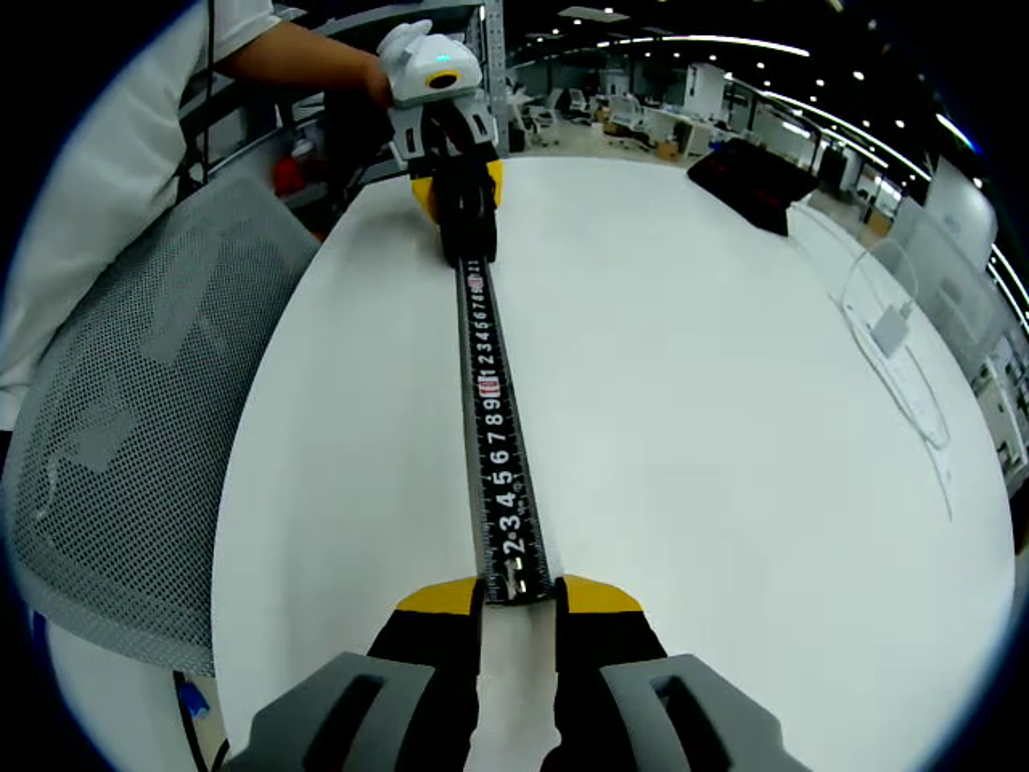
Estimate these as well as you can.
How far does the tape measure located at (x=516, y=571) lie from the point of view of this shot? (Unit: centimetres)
Roughly 11.3cm.
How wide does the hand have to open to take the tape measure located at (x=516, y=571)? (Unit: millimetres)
Roughly 25mm.
